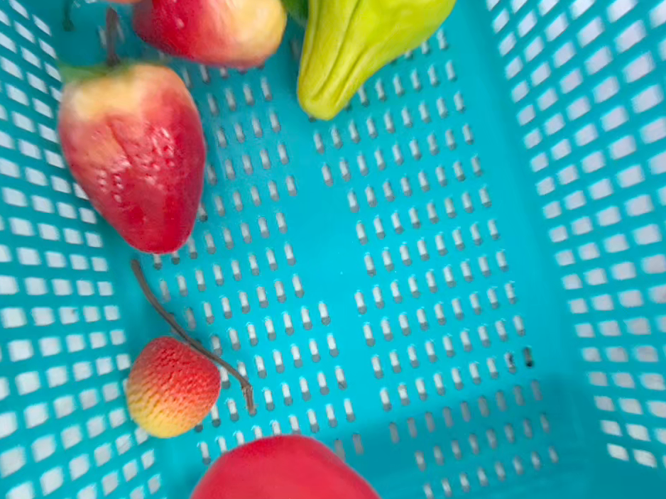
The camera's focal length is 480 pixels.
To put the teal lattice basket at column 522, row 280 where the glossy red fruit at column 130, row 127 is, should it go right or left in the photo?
Left.

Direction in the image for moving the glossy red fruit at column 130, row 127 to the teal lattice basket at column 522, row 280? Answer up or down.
Down.

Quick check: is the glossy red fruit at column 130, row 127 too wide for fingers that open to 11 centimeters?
Nope.

